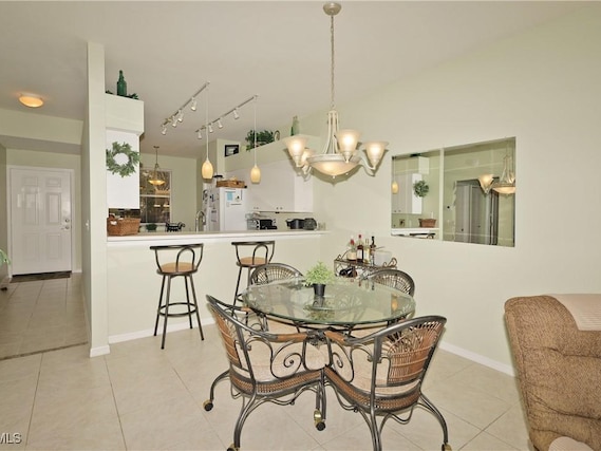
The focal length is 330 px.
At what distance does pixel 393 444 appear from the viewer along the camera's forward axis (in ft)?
6.55

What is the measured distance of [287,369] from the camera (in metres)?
1.93

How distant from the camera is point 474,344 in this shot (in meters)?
3.17

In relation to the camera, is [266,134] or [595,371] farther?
[266,134]

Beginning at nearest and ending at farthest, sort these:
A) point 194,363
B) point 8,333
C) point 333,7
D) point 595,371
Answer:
1. point 595,371
2. point 333,7
3. point 194,363
4. point 8,333

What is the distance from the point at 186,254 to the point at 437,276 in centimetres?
277

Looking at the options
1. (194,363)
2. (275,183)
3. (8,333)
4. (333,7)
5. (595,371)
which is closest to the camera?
(595,371)

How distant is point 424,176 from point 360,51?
1451 mm

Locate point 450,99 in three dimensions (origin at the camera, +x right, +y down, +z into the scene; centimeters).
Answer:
(146, -123, 332)

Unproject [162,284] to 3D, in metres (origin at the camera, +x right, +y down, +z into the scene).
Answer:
(-1.52, 0.65, 3.58)

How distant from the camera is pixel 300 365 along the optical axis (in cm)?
196

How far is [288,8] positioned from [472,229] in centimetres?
251

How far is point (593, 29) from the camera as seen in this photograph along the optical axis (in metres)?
2.47

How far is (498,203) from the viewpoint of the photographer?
9.99 ft

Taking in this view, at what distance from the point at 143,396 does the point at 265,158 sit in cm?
383

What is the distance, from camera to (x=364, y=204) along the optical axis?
4290 mm

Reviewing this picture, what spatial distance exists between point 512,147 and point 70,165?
24.4ft

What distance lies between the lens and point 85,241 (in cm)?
445

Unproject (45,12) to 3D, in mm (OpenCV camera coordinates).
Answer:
(-1930, -1616, 2438)

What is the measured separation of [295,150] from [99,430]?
2257 millimetres

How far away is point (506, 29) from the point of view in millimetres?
2774

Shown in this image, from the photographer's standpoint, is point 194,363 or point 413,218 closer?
point 194,363

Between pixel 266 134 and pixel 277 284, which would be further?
pixel 266 134
